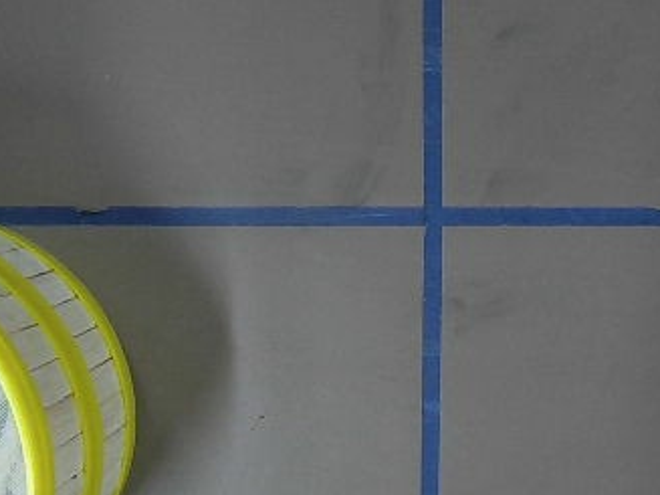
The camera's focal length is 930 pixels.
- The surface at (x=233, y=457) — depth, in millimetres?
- About 514 mm
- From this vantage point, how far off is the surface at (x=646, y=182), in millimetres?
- About 486 mm
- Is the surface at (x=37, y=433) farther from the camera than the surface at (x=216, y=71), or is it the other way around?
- The surface at (x=216, y=71)
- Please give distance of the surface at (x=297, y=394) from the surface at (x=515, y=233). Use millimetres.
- About 147 mm
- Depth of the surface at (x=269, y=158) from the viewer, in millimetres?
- About 503 mm
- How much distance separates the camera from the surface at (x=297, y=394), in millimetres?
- About 509 mm
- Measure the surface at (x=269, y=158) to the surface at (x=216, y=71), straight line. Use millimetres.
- About 53 mm
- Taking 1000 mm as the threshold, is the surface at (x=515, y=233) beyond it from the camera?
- No
